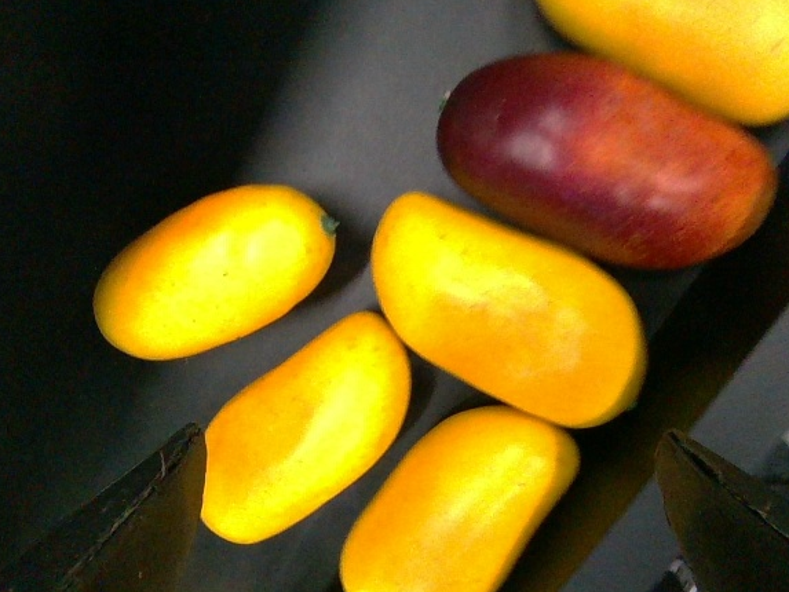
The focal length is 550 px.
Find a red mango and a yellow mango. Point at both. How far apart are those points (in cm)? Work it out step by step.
Red mango: at (606, 159), depth ≈ 17.4 cm
Yellow mango: at (457, 516), depth ≈ 21.8 cm
Difference in the image plane ≈ 13.6 cm
Depth difference = 21.8 - 17.4 = 4.4 cm
Distance = sqrt(difference in the image plane^2 + depth difference^2) = sqrt(13.6^2 + 4.4^2) = 14.3 cm
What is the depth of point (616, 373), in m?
0.20
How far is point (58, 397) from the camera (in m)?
0.28
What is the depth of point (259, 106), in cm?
25.0
